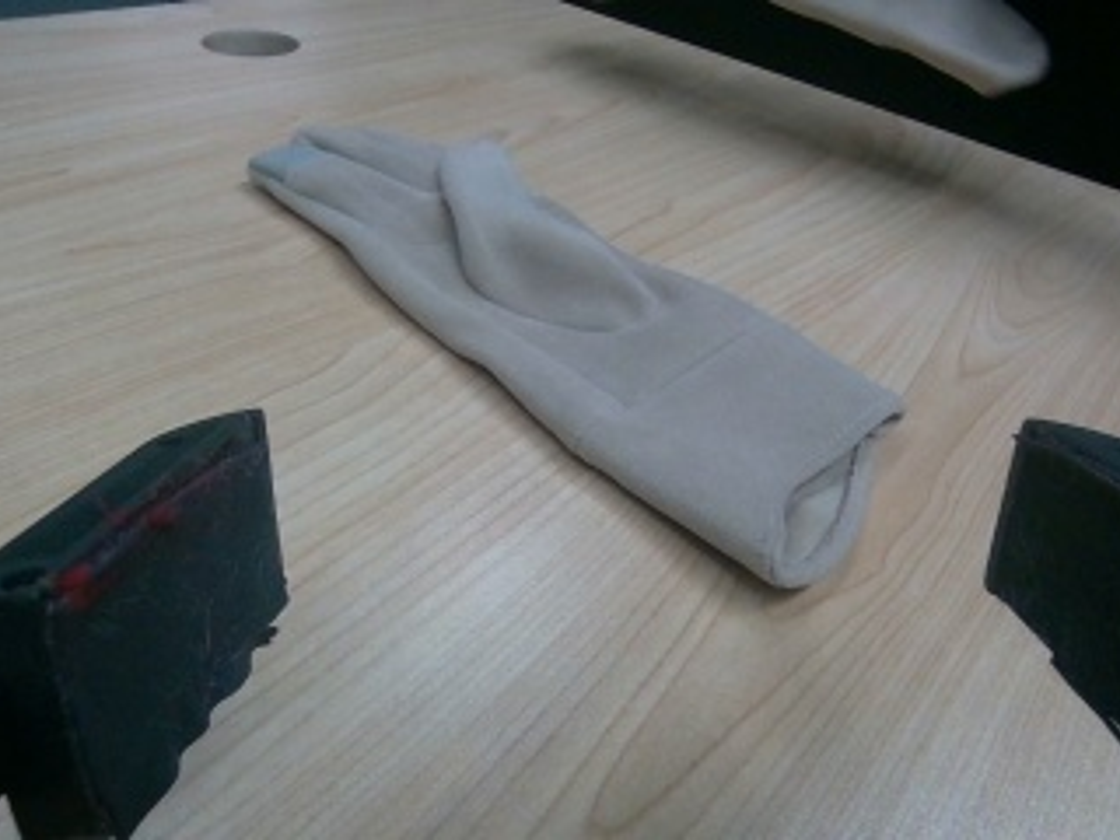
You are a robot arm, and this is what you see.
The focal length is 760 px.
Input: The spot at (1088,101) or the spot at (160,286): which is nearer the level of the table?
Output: the spot at (160,286)
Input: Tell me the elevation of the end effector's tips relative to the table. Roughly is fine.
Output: 5 cm
